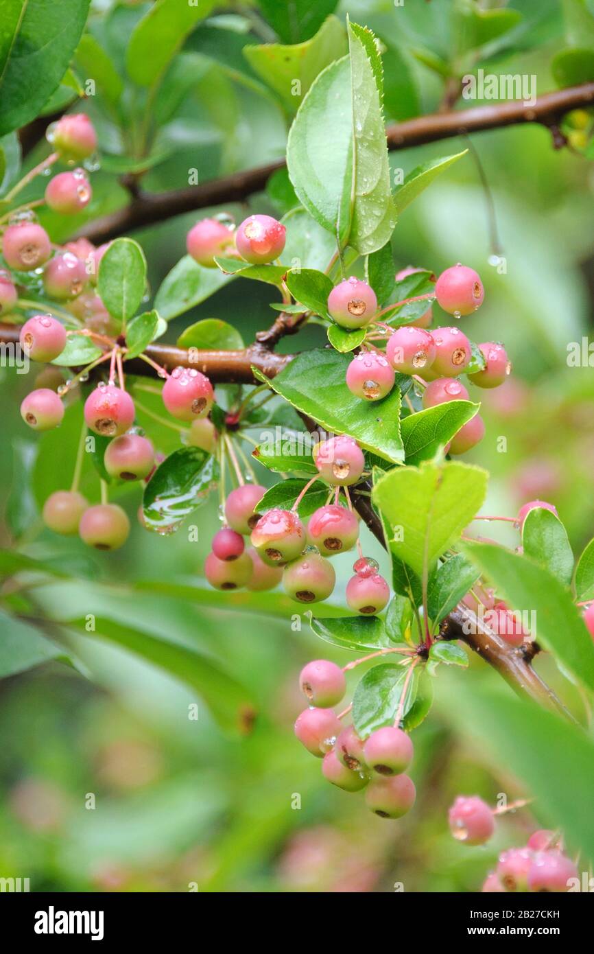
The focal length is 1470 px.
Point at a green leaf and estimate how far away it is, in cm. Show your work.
Pixel: (337, 401)
Edges: (256, 369), (402, 451)
Size in pixels = √((402 - 256)² + (451 - 369)²) = 167 px
Real size ≈ 3.0 cm
Depth = focal length × real size / size in pixels = 1470 × 3.0 / 167 = 26.4 cm
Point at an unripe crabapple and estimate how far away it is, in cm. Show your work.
Pixel: (188, 394)
Edges: (175, 367), (198, 417)
Size in pixels = √((198 - 175)² + (417 - 367)²) = 55 px
Real size ≈ 1.0 cm
Depth = focal length × real size / size in pixels = 1470 × 1.0 / 55 = 26.7 cm
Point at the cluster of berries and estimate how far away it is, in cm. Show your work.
Pixel: (350, 749)
Edges: (300, 672), (405, 812)
Size in pixels = √((405 - 300)² + (812 - 672)²) = 175 px
Real size ≈ 3.1 cm
Depth = focal length × real size / size in pixels = 1470 × 3.1 / 175 = 26.0 cm
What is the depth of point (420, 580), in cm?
26.1
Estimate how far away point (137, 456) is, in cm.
28.5
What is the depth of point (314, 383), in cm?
26.9
